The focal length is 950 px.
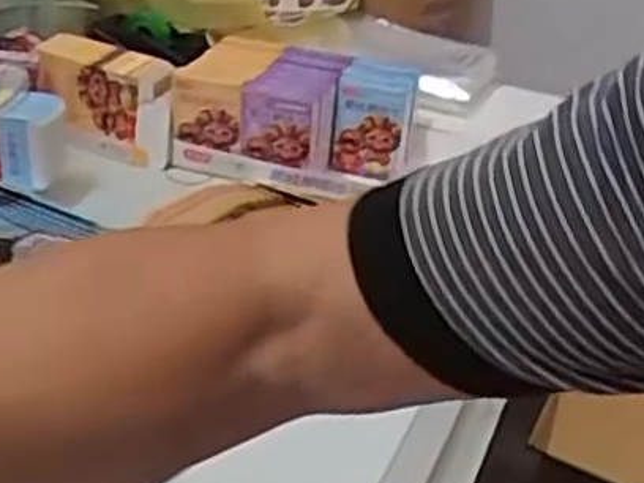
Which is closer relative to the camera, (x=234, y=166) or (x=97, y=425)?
(x=97, y=425)

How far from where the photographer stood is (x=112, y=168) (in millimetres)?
935

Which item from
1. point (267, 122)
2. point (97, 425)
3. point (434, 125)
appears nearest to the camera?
point (97, 425)

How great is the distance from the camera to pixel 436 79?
1.028 m

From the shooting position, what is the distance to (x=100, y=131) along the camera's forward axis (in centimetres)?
94.9

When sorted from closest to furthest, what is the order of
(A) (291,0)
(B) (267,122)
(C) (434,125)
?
1. (B) (267,122)
2. (C) (434,125)
3. (A) (291,0)

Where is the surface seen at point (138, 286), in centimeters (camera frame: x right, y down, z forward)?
(-5.8, 1.4, 30.2)

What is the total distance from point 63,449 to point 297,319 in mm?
85

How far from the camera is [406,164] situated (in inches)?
37.19

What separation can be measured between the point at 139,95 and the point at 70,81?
0.249ft

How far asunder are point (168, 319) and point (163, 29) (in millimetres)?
901

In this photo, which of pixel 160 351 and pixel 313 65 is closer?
pixel 160 351

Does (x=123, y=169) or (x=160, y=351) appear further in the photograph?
(x=123, y=169)

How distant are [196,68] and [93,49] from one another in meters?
0.132

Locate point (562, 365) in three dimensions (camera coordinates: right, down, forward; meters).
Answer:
(0.078, 0.040, 0.307)

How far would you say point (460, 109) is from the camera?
1.047 metres

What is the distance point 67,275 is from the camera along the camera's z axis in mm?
294

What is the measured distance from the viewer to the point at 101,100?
0.938m

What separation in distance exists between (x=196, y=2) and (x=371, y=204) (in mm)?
800

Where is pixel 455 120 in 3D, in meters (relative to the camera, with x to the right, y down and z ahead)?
(0.146, -0.132, 1.036)

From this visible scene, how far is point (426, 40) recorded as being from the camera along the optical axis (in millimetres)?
1276

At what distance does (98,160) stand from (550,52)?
0.845m

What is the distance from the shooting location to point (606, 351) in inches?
12.08
